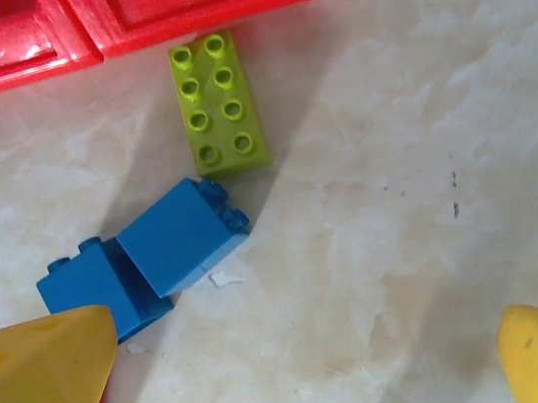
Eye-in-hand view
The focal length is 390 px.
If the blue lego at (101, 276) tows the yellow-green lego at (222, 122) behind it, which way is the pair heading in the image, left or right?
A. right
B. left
B.
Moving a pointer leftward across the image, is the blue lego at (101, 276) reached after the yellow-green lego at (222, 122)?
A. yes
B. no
A.
